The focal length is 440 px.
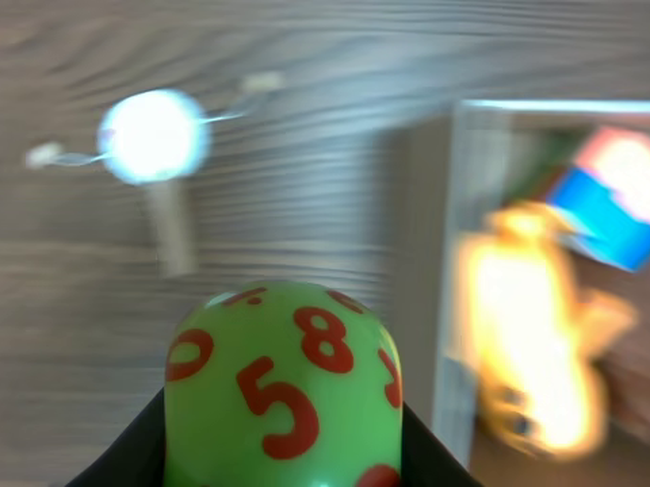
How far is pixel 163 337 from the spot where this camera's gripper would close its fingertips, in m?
0.194

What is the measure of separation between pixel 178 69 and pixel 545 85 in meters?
0.211

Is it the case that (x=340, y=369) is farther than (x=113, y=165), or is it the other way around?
(x=113, y=165)

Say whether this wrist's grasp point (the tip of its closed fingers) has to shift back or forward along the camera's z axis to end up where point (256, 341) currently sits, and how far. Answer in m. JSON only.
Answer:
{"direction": "back", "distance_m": 0.022}

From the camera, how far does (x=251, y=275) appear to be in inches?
10.40

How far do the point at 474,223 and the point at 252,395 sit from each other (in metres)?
0.223

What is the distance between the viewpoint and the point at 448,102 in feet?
0.856

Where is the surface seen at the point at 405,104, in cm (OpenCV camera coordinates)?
(4.6, -8.0, 25.8)

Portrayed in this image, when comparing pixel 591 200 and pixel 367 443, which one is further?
pixel 591 200

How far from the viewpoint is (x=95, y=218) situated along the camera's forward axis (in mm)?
247

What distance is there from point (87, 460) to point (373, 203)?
0.247m

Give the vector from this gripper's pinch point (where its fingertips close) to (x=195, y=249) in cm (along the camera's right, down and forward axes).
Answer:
(-6.8, -3.0, 16.2)

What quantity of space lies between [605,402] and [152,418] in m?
0.276

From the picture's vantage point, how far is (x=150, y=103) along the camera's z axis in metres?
0.231

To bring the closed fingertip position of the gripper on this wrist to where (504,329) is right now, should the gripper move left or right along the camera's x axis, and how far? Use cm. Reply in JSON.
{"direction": "right", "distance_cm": 9.7}

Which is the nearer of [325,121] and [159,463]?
[159,463]

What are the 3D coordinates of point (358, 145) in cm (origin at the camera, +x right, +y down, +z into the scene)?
(1.9, -5.7, 25.9)

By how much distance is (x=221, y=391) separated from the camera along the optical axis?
6.8cm

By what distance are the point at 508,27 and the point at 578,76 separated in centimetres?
5.1

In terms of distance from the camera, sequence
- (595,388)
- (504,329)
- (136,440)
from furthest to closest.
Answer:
1. (595,388)
2. (504,329)
3. (136,440)

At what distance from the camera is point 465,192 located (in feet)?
0.892

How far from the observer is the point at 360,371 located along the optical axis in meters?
0.074

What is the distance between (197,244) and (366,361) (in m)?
0.200

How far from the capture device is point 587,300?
0.227 m

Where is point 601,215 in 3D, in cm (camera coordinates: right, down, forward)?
(13.8, -1.4, 23.1)

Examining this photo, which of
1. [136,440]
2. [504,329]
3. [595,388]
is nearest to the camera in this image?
[136,440]

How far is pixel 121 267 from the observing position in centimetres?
25.3
